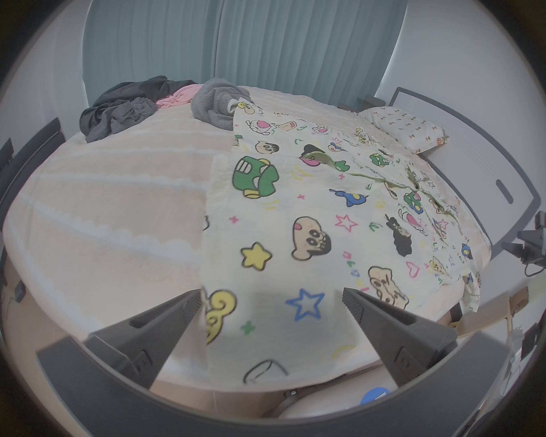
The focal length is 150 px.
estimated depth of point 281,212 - 140 mm
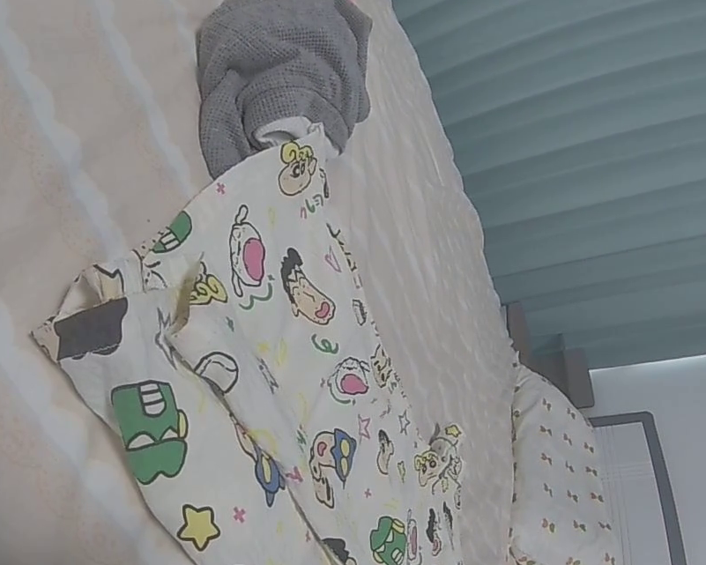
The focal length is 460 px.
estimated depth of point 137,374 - 169 mm
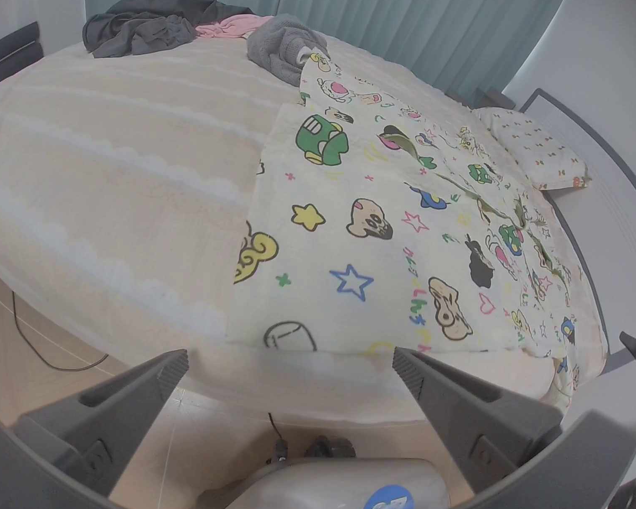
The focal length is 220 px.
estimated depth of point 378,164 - 191 mm
